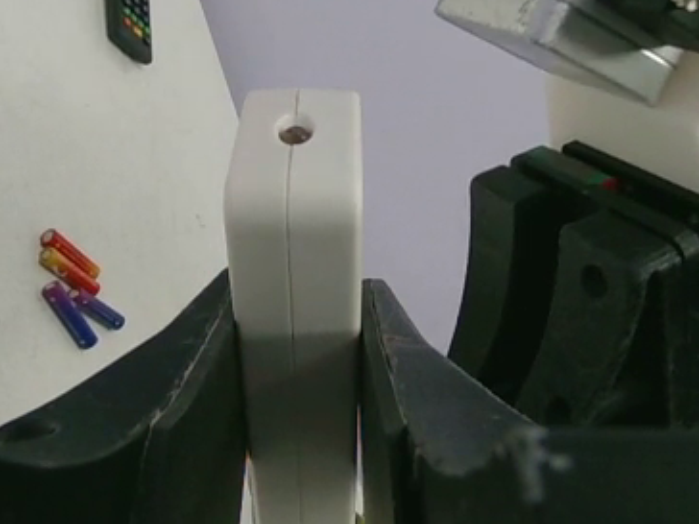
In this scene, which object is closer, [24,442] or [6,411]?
[24,442]

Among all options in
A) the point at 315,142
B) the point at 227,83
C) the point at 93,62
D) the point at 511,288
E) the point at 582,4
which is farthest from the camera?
the point at 227,83

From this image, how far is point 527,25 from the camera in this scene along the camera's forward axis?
140mm

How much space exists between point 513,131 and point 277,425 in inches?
27.47

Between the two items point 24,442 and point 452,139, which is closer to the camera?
point 24,442

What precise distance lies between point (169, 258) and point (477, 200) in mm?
412

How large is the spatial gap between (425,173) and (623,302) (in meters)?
0.67

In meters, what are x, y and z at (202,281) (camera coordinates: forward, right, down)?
(0.605, -0.118, 0.015)

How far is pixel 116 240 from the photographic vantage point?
1.644 feet

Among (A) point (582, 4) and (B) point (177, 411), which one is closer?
(B) point (177, 411)

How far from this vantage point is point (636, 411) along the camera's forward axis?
0.17 meters

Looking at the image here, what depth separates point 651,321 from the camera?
0.16 meters

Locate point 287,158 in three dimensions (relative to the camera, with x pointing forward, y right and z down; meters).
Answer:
(0.107, -0.009, -0.015)

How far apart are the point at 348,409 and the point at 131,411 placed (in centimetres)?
5.3

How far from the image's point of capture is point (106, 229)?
0.49m

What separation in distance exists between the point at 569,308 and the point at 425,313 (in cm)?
65.4

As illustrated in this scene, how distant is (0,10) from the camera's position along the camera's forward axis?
17.75 inches

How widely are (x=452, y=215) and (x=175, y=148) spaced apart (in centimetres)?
31.0

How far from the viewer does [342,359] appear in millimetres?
120

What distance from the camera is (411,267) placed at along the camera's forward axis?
2.680 feet

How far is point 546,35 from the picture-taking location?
0.14 meters

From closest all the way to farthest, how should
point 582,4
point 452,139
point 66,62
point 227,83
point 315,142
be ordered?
point 315,142
point 582,4
point 66,62
point 452,139
point 227,83

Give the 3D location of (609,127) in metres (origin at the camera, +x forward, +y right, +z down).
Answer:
(0.175, 0.060, -0.031)
